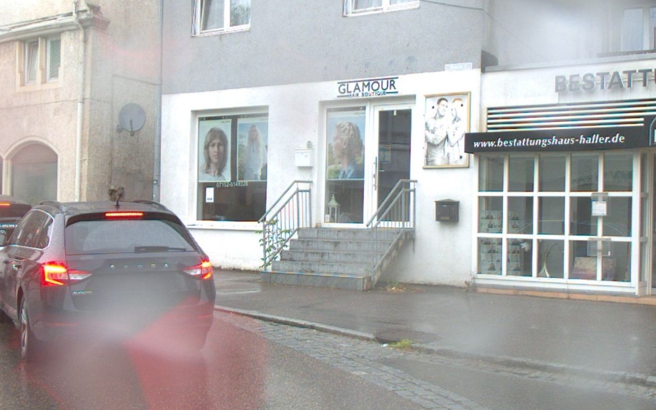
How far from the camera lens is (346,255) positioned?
15951 mm

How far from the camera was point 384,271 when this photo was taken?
1643 cm

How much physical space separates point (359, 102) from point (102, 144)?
756 centimetres

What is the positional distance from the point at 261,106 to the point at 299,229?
2.87 m

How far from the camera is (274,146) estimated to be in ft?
60.0

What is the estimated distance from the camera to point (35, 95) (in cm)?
2290

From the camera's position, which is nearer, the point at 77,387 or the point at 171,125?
the point at 77,387

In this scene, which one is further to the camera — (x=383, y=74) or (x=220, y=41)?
(x=220, y=41)

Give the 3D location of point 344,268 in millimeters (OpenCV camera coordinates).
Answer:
(280, 1043, 15649)

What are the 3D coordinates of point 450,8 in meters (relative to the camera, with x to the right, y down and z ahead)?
(2.18, -3.34, 16.23)

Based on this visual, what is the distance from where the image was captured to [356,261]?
51.7ft

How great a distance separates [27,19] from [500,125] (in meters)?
13.0

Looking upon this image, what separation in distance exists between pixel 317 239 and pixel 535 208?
15.4 feet

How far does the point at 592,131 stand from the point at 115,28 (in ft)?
41.6

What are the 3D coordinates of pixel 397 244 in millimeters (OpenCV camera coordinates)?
(1209, 649, 15838)

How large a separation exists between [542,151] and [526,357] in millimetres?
6303

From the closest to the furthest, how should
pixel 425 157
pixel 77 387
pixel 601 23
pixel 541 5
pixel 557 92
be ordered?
pixel 77 387 → pixel 557 92 → pixel 425 157 → pixel 541 5 → pixel 601 23

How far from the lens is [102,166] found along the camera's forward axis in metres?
21.9

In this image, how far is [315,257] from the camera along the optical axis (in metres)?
16.3

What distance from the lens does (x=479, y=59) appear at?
15900mm

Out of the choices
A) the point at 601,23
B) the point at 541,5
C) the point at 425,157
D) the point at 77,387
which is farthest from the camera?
the point at 601,23

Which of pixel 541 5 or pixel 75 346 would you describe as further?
pixel 541 5

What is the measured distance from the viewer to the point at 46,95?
22603 mm
